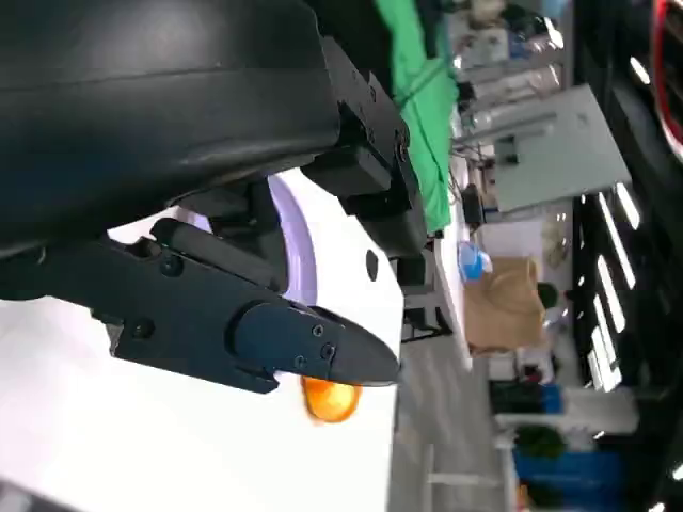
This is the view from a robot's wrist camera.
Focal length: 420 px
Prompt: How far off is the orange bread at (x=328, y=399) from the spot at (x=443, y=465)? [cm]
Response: About 337.5 centimetres.

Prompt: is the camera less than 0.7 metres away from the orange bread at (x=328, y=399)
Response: Yes.

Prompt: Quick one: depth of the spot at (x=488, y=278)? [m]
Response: About 1.317 metres.

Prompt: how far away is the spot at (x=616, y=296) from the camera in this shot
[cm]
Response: About 497.3 centimetres.

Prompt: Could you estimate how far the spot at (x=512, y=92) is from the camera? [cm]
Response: About 555.8 centimetres.

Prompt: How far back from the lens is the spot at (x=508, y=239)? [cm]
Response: About 556.4 centimetres.

